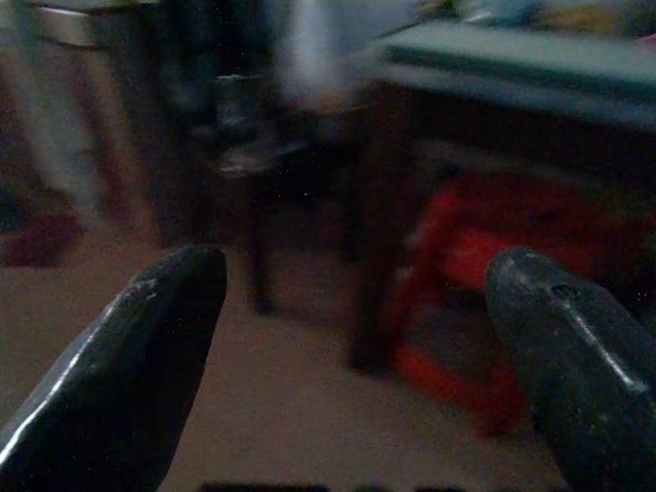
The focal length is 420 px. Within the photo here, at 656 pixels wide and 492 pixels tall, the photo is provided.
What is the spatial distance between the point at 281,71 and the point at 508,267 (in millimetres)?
897

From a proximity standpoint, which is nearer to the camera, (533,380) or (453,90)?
(533,380)

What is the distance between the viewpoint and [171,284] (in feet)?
0.240

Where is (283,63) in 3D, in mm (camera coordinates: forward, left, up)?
(888, 100, 389)

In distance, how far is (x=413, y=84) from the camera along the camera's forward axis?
1.675 ft

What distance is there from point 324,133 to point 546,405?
914 mm

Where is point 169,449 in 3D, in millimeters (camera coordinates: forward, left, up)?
(72, 28, -35)

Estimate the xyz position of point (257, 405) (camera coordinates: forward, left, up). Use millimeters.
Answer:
(848, 148, -327)

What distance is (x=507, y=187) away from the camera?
78.7 centimetres

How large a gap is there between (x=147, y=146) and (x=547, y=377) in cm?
112.1

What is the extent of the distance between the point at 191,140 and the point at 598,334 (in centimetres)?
101.1

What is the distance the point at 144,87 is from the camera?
978 mm

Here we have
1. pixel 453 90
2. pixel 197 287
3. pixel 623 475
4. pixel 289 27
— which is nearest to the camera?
pixel 623 475

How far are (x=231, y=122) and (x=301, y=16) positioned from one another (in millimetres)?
263

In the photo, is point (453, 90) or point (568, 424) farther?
point (453, 90)

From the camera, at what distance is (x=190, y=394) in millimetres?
78

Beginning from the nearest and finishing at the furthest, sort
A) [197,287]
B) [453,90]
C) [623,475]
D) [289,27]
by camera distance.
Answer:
[623,475], [197,287], [453,90], [289,27]

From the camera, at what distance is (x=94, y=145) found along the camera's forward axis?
109.8 centimetres

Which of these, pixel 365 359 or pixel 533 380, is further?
pixel 365 359

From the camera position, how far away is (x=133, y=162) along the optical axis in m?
1.050

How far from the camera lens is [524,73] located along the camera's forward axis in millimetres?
480

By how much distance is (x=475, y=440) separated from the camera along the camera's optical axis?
2.709 ft

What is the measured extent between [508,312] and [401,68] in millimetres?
490
